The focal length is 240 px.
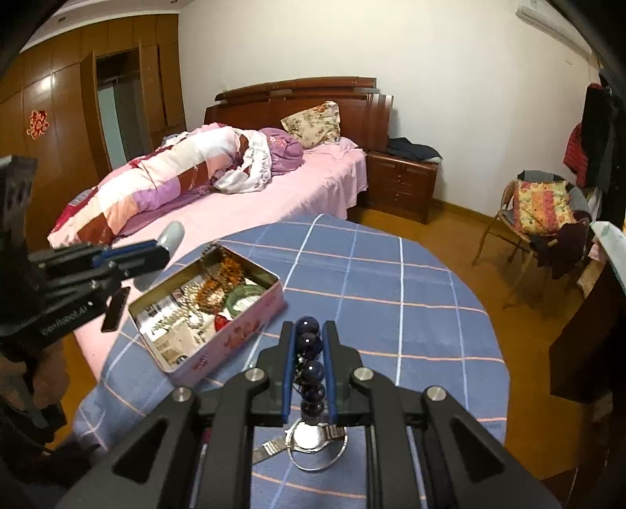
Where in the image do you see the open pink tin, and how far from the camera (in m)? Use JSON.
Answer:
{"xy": [243, 333], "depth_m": 0.293}

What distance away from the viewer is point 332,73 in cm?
157.5

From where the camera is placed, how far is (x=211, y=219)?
87.4cm

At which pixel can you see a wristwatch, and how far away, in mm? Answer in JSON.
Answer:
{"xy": [309, 437], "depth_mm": 202}

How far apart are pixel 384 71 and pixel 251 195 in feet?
5.196

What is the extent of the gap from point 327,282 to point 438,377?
22.0cm

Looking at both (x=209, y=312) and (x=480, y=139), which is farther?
(x=480, y=139)

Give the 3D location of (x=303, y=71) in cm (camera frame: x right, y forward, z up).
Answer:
(-1.3, 164.8, 179.6)

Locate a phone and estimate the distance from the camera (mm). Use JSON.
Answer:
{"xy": [116, 304], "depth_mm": 532}

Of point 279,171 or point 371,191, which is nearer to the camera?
point 279,171

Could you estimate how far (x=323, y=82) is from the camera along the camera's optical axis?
155.2cm

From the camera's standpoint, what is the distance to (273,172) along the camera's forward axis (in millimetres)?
1230

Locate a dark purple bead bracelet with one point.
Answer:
(309,345)

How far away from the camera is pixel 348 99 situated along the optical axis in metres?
1.528

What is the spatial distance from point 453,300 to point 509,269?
149.6 centimetres

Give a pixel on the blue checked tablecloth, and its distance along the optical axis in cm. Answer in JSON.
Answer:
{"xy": [391, 294], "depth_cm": 35.1}

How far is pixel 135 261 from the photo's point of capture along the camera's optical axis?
0.444 feet

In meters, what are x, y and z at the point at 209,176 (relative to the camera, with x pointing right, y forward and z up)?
(-0.459, 1.037, 0.440)

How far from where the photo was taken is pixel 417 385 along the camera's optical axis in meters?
0.237

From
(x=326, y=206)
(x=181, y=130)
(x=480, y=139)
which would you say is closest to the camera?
(x=326, y=206)

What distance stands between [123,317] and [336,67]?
7.380 feet

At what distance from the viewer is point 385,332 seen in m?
0.303
